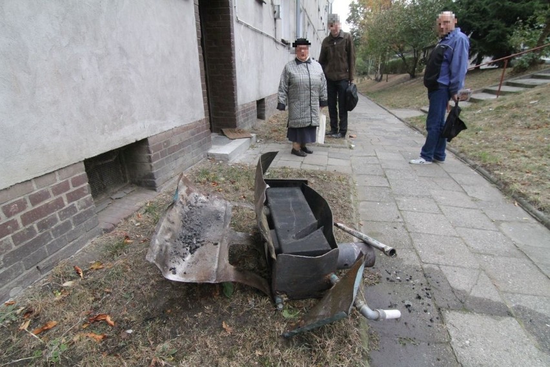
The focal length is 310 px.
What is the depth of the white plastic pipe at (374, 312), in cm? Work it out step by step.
Opposite edges: (353, 304), (400, 317)
Actual span ~ 24.0 cm
Span in pixels = sqrt((400 - 353)**2 + (317 - 304)**2) = 49 px
Distance from the camera = focal length * actual span / span in pixels = 310 * 24.0 / 49 = 151.8 cm
